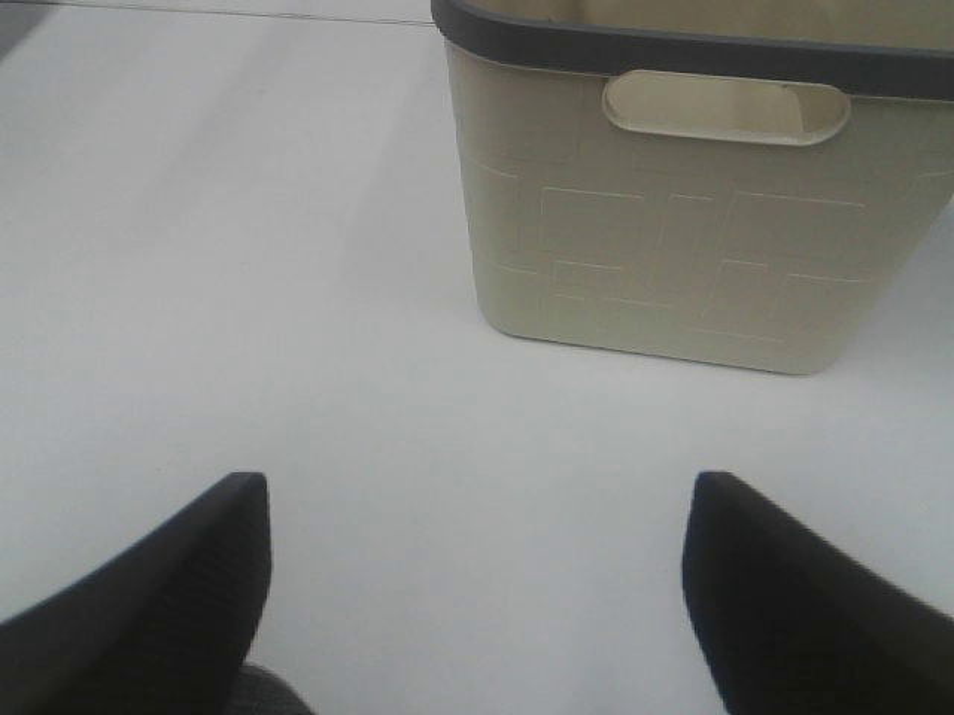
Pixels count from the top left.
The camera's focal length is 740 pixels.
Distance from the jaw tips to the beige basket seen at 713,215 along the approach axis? Still 9.1 inches.
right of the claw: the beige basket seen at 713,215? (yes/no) yes
